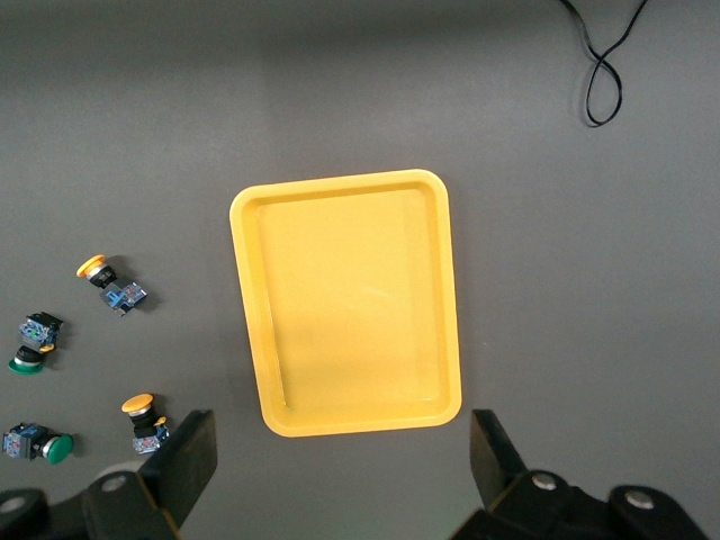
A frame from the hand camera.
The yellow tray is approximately 26.3 centimeters in width.
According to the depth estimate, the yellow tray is 56.3 centimeters from the camera.
